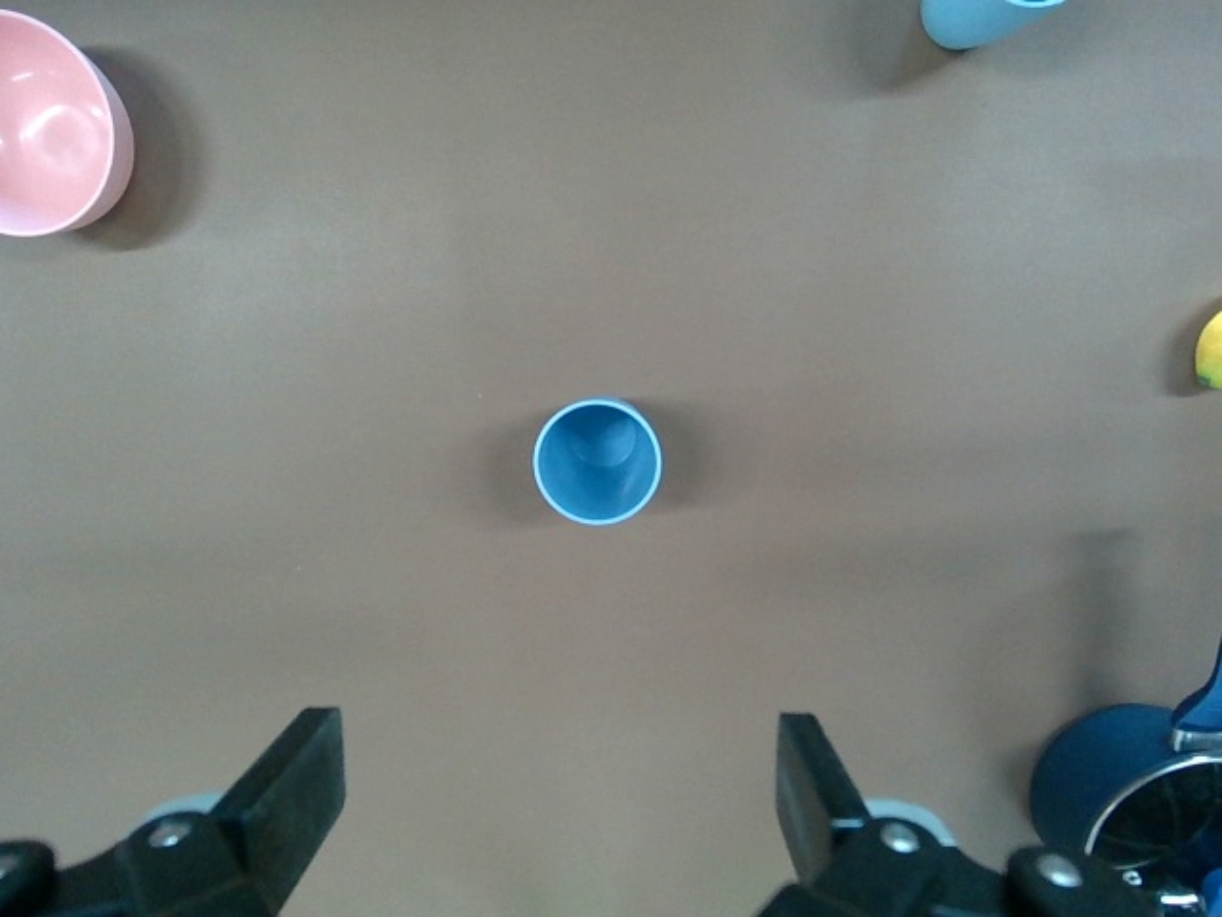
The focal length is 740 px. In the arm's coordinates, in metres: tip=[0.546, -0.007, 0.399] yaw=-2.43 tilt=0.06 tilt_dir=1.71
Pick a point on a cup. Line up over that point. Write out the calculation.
Cup: pixel (596, 449)
Spot straight below the gripper: (613, 453)
Error right in the image ≈ -0.013 m
Error up in the image ≈ 0.003 m
Image right, in the arm's axes = (cos(yaw), sin(yaw)) = (cos(-2.43), sin(-2.43)) = (-0.757, -0.653)
Image up, in the arm's axes = (-sin(yaw), cos(yaw)) = (0.653, -0.757)
Move = error right × image right + error up × image up = -0.013 × (-0.757, -0.653) + 0.003 × (0.653, -0.757) = (0.012, 0.006) m
Goal = tip + move = (0.546, -0.007) + (0.012, 0.006) = (0.558, -0.001) m
Distance to move = √(0.012² + 0.006²) = 0.013 m
Already lined up (within 0.02 m)? 0.013 < 0.02, so yes
